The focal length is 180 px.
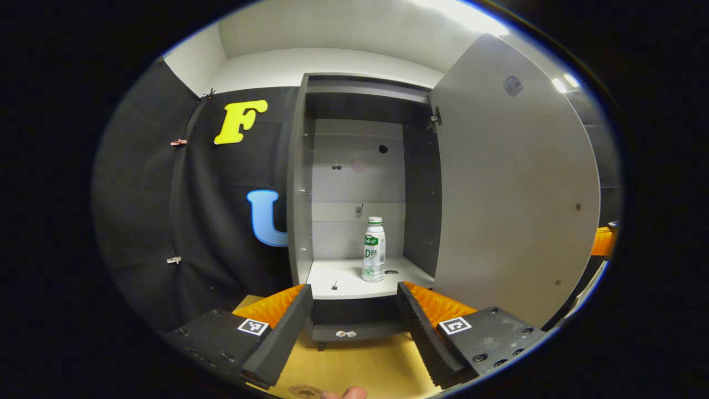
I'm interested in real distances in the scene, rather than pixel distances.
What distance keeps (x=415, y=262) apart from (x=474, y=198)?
363 mm

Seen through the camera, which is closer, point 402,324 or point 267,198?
point 402,324

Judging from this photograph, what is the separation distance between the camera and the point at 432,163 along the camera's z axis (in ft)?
1.455

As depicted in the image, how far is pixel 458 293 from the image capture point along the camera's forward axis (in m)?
0.281

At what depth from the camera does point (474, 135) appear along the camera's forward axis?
255mm

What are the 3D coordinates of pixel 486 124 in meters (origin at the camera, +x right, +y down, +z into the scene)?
(0.236, -0.153, 0.217)

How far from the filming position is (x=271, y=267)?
29.05 inches

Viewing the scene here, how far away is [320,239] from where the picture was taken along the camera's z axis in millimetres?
628

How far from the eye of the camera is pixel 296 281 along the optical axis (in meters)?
0.341

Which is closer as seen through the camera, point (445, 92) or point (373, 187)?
point (445, 92)

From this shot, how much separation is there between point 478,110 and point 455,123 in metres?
0.083

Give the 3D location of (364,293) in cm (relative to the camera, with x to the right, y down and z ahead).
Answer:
(2.8, 24.9, 36.8)

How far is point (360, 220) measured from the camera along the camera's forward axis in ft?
2.091

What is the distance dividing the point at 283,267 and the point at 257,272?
150 millimetres

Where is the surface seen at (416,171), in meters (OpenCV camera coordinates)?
(0.211, -0.114, 0.556)

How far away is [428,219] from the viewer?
1.555ft

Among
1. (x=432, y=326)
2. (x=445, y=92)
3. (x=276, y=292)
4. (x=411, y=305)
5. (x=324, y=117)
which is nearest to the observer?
(x=432, y=326)

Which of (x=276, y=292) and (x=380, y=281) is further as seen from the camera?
(x=276, y=292)

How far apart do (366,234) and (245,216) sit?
61.6 cm

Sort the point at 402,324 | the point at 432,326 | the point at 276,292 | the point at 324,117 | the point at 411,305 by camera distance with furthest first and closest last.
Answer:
the point at 276,292 → the point at 324,117 → the point at 402,324 → the point at 411,305 → the point at 432,326

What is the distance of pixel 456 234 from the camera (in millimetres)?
327

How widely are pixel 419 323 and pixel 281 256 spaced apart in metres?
0.796

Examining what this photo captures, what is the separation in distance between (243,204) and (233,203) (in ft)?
0.196
